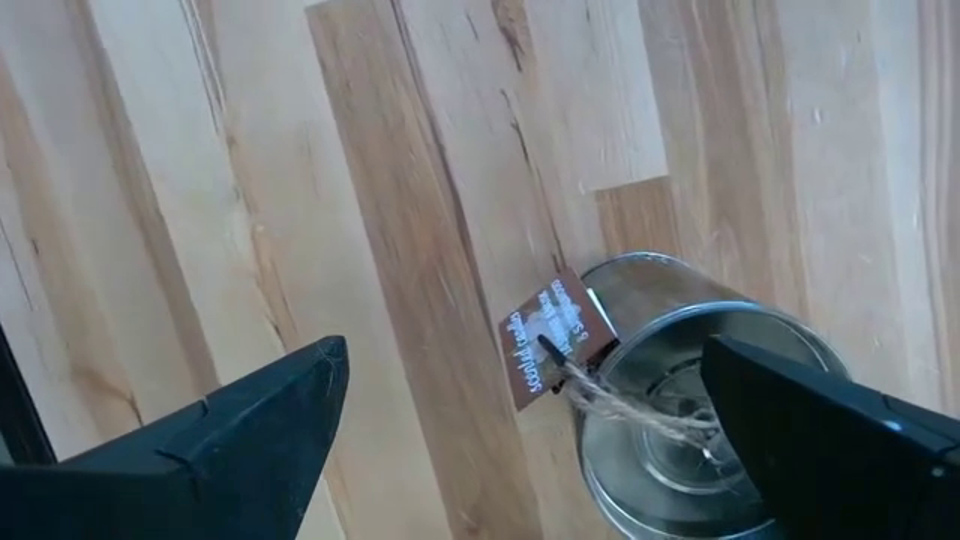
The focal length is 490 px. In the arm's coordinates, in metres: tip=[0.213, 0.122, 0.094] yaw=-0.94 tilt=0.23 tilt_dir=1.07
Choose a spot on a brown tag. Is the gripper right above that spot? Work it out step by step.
Brown tag: pixel (554, 338)
Spot straight below the gripper: (537, 298)
Error right in the image ≈ 0.005 m
Error up in the image ≈ -0.007 m
Image right, in the arm's axes = (cos(yaw), sin(yaw)) = (cos(-0.94), sin(-0.94)) = (0.590, -0.808)
Image up, in the arm's axes = (-sin(yaw), cos(yaw)) = (0.808, 0.590)
Move = error right × image right + error up × image up = 0.005 × (0.590, -0.808) + (-0.007) × (0.808, 0.590) = (-0.003, -0.008) m
Goal = tip + move = (0.213, 0.122) + (-0.003, -0.008) = (0.210, 0.114) m
Length of the move = √((-0.003)² + (-0.008)²) = 0.009 m
Lined up (within 0.02 m)? 0.009 < 0.02, so yes
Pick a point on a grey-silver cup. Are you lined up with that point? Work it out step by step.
Grey-silver cup: pixel (690, 413)
Spot straight below the gripper: (537, 298)
Error right in the image ≈ 0.041 m
Error up in the image ≈ -0.023 m
Image right, in the arm's axes = (cos(yaw), sin(yaw)) = (cos(-0.94), sin(-0.94)) = (0.590, -0.808)
Image up, in the arm's axes = (-sin(yaw), cos(yaw)) = (0.808, 0.590)
Move = error right × image right + error up × image up = 0.041 × (0.590, -0.808) + (-0.023) × (0.808, 0.590) = (0.006, -0.047) m
Goal = tip + move = (0.213, 0.122) + (0.006, -0.047) = (0.219, 0.075) m
Length of the move = √(0.006² + (-0.047)²) = 0.047 m
Lined up (within 0.02 m)? 0.047 ≥ 0.02, so no
